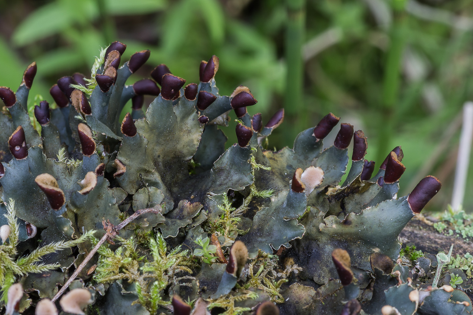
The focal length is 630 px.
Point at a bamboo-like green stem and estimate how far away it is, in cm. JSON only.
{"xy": [391, 86], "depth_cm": 31.3}
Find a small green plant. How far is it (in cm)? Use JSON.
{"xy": [441, 264], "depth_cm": 18.2}
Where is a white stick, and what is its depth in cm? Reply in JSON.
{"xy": [463, 155], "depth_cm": 28.1}
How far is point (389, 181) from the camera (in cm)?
17.9
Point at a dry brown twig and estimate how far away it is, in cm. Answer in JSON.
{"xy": [106, 237], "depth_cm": 17.1}
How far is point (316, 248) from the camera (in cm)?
18.1
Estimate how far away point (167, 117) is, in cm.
18.4
